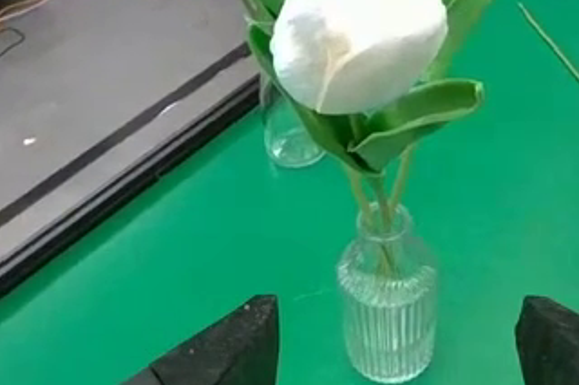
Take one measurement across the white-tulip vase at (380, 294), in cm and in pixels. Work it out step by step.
Actual span: about 5.4 cm
Edge pixels: (342, 294), (436, 294)
Apparent span = 436 - 342 = 94 px
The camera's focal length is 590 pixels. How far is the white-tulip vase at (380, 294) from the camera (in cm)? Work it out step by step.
Depth = focal length * actual span / apparent span = 590 * 5.4 / 94 = 33.9 cm
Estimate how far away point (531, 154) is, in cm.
52.2
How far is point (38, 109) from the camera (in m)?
2.256
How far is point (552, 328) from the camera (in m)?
0.089
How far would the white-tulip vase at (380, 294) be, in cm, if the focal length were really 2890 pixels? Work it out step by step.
Depth = focal length * actual span / apparent span = 2890 * 5.4 / 94 = 166.0 cm
